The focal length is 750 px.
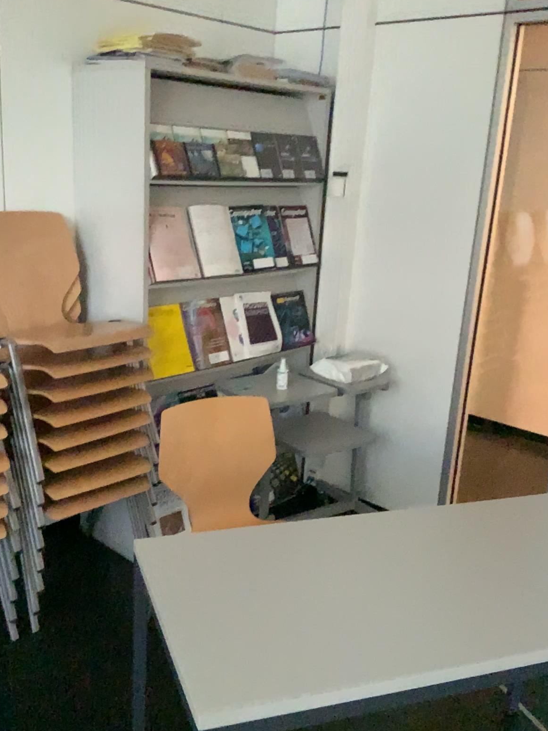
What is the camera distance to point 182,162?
2.74 m

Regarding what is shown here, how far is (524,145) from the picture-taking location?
439 cm

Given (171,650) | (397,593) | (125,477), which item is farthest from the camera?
(125,477)

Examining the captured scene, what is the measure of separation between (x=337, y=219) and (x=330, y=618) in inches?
86.7

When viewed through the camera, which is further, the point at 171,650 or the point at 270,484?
the point at 270,484

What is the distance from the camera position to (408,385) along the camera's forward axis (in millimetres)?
3290

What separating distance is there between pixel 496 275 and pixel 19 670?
11.4 feet

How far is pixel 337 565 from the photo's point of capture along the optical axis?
171cm

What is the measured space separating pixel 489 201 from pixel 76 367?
171cm

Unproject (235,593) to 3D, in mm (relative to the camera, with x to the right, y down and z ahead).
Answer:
(-81, 476, 1564)

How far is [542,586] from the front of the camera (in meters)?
1.66

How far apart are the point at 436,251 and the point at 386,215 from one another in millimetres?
279

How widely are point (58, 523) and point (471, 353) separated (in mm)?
1833

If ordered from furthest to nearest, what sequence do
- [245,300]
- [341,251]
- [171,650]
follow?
[341,251] > [245,300] > [171,650]

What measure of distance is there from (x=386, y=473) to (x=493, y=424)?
1666 millimetres

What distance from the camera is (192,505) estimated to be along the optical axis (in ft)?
8.16

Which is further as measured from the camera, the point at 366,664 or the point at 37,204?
the point at 37,204

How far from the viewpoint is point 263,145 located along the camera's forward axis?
3072 millimetres

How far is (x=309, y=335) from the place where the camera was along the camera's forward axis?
11.4ft

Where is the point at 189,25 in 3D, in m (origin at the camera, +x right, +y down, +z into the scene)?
(-0.35, -1.41, 3.10)

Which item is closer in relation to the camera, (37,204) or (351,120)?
(37,204)

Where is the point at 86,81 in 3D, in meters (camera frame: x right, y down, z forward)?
(-0.68, -1.04, 2.73)

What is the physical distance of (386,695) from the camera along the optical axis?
4.44ft
